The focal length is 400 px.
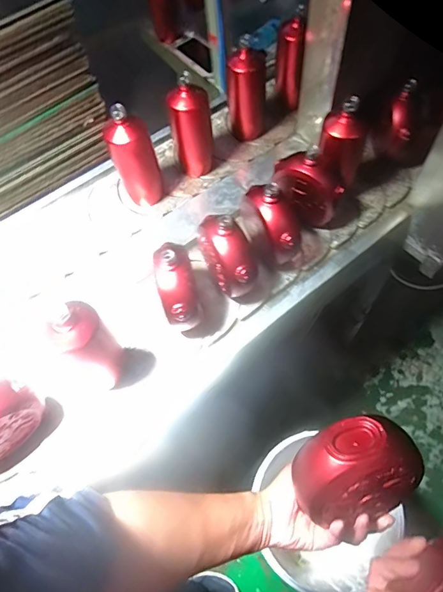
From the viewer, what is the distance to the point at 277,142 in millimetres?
897

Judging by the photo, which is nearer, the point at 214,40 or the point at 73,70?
the point at 214,40

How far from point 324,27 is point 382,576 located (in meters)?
0.767

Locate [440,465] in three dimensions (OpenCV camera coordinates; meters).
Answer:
(0.652, 0.504, 1.191)

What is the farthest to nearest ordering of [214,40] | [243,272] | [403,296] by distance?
1. [403,296]
2. [214,40]
3. [243,272]

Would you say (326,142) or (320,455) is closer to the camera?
(320,455)

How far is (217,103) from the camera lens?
978mm

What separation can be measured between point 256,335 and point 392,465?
32.8 cm

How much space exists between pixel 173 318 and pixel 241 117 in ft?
1.646

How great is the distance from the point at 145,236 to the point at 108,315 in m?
0.179

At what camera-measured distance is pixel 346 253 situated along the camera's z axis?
2.441 ft

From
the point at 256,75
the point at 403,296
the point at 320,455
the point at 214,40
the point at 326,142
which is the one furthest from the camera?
the point at 403,296

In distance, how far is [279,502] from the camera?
1.520ft

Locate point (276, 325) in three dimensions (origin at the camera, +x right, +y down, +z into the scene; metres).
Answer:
(0.097, 0.053, 0.709)

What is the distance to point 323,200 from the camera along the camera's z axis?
0.698m

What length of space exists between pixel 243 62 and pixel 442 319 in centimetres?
105.1

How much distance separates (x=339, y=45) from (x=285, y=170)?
21.7 cm

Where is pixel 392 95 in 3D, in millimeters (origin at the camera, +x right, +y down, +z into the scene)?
(354, -415, 827)

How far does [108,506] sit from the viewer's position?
0.352 meters

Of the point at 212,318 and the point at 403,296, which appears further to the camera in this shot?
the point at 403,296

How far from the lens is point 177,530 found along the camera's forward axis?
1.245ft

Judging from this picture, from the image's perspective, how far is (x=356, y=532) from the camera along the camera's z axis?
0.440 metres

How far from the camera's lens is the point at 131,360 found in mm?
691
